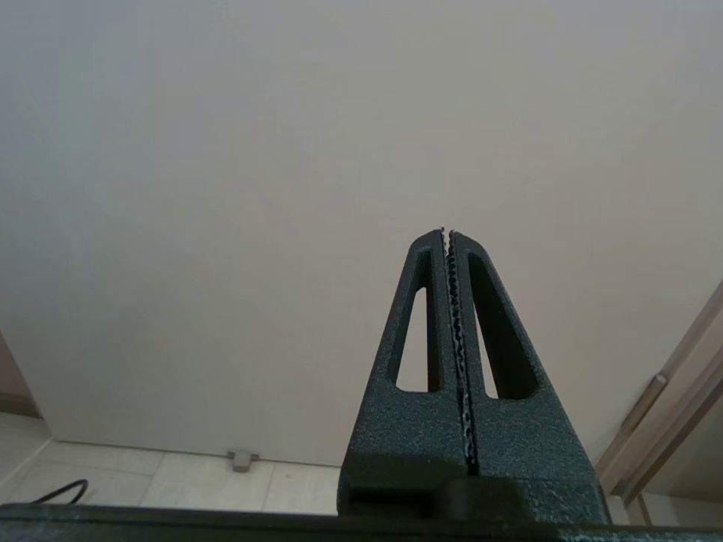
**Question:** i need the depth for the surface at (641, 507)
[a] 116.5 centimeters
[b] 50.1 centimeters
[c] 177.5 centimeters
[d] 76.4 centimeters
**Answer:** d

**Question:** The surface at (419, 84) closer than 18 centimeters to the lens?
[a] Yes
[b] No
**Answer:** b

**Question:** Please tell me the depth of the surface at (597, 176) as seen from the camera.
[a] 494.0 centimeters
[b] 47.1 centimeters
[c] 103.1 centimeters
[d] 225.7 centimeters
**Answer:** b

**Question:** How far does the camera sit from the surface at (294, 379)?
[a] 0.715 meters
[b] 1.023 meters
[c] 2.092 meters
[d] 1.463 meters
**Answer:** a

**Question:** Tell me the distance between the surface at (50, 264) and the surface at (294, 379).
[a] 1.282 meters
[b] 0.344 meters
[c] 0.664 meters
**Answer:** b

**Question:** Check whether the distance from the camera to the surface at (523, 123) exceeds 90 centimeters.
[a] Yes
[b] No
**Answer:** b

